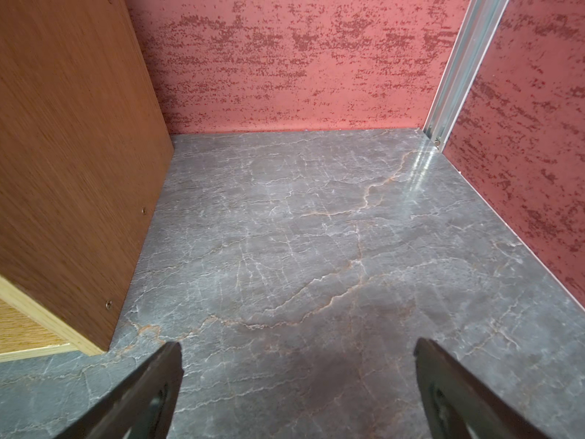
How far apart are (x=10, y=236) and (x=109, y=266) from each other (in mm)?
76

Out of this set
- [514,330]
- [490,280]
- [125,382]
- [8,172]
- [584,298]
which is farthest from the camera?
[584,298]

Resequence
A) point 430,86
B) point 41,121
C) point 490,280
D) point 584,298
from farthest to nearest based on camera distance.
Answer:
point 430,86 > point 584,298 > point 490,280 > point 41,121

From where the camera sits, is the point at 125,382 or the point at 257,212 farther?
the point at 257,212

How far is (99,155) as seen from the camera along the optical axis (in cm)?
19.0

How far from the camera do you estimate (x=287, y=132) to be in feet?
1.32

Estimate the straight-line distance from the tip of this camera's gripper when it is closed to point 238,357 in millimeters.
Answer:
103

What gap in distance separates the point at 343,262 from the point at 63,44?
25.9cm

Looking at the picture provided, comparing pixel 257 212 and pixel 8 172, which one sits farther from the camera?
pixel 257 212

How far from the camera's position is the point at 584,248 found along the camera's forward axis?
25.3cm

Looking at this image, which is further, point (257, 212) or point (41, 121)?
point (257, 212)

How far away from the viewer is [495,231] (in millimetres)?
261

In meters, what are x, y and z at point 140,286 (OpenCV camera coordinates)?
(-0.132, 0.054, 0.215)

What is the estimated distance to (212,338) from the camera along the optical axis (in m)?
0.19

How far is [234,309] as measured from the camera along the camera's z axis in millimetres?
203

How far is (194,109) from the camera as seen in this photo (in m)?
0.41

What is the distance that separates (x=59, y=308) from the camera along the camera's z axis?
0.14 metres

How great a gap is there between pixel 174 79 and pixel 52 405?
14.78 inches

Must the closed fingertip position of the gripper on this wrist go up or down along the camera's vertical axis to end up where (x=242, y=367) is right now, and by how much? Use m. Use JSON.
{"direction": "down", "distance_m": 0.048}

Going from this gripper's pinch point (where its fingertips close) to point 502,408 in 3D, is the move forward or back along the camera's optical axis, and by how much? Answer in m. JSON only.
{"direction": "back", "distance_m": 0.033}

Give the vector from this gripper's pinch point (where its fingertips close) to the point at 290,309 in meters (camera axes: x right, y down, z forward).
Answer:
(-0.003, 0.020, 0.108)

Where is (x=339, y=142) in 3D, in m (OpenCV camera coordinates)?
(0.073, -0.112, 0.381)

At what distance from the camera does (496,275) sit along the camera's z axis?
22.6cm

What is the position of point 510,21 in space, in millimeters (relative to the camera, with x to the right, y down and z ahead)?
(282, -239, 309)

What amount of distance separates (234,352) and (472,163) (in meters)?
0.43

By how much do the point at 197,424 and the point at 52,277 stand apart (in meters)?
0.12
